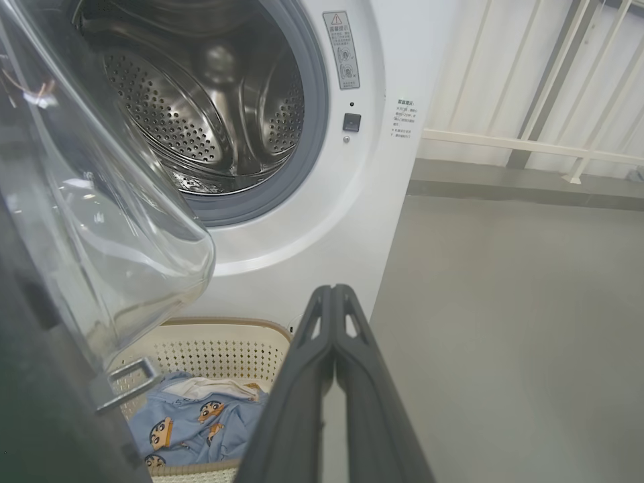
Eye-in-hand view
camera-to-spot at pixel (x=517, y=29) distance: 1.065m
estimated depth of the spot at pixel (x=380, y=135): 0.400m
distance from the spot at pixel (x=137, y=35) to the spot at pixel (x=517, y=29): 1.162m
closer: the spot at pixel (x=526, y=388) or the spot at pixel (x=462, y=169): The spot at pixel (x=526, y=388)
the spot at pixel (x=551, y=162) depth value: 1.404m
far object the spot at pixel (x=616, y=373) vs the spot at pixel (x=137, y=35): The spot at pixel (x=616, y=373)
